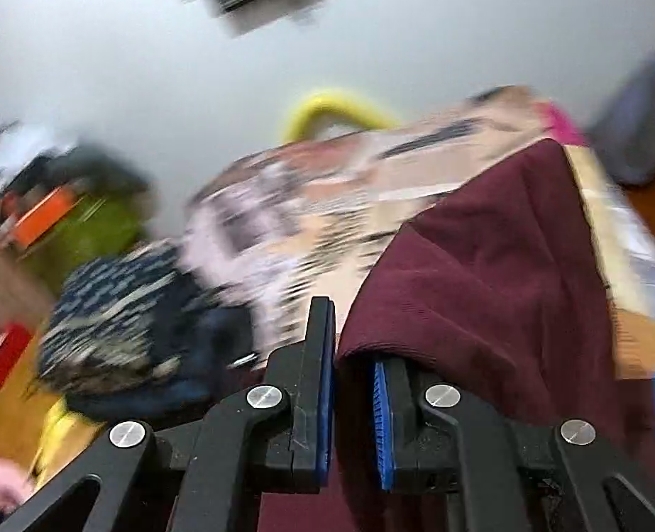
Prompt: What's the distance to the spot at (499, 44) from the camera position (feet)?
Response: 4.2 feet

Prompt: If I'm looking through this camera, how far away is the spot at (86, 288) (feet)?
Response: 1.9 feet

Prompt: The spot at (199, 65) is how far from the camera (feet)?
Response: 4.9 feet

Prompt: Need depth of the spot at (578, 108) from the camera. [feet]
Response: 4.5 feet

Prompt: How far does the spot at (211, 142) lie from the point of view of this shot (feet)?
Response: 5.6 feet

